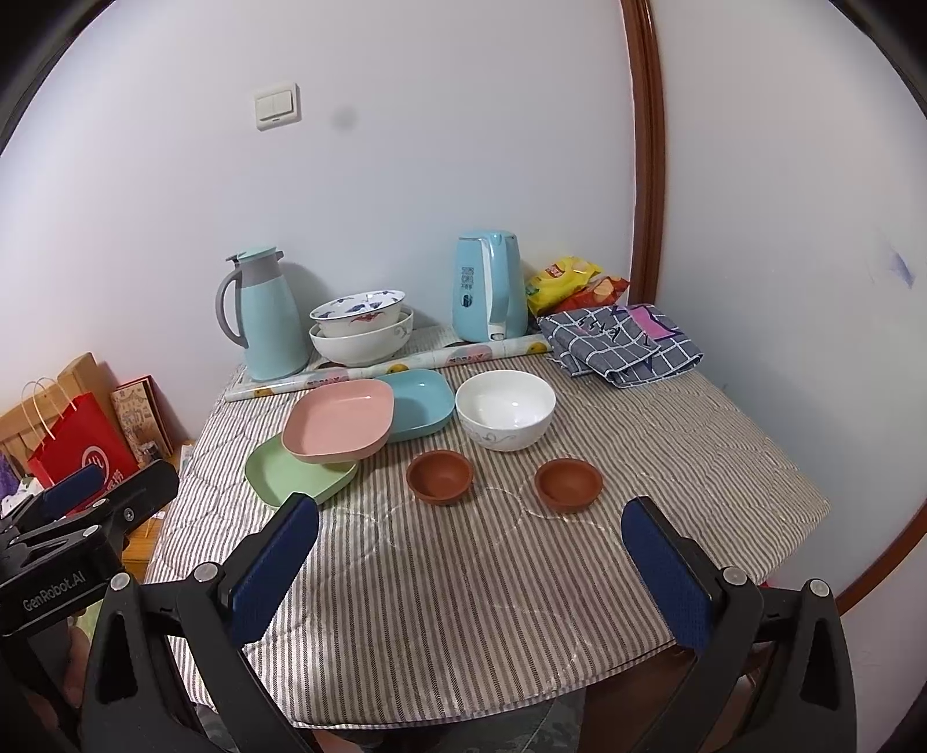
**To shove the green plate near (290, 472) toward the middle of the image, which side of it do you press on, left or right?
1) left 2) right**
1

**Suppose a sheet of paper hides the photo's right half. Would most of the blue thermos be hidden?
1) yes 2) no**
2

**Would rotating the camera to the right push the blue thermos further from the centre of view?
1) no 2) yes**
2

